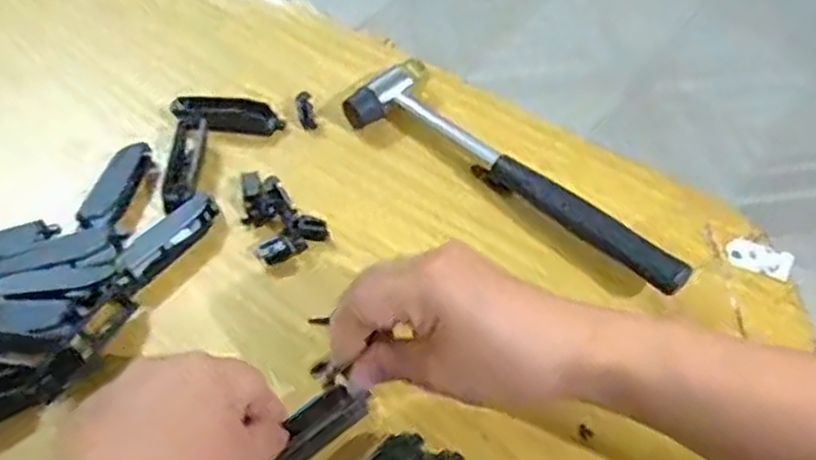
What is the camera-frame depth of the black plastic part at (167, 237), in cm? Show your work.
Edges: (120, 281), (215, 202)
Physical size across the line of sight ~ 7.3 cm
Size in pixels = sqrt((215 - 120)**2 + (281 - 202)**2) = 124 px
Focal length ~ 790 px
Depth = focal length * physical size / size in pixels = 790 * 7.3 / 124 = 46.5 cm
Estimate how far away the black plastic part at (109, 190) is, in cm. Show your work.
Edges: (145, 142), (89, 228)
Physical size across the line of sight ~ 6.4 cm
Size in pixels = sqrt((145 - 89)**2 + (228 - 142)**2) = 103 px
Depth = focal length * physical size / size in pixels = 790 * 6.4 / 103 = 49.1 cm
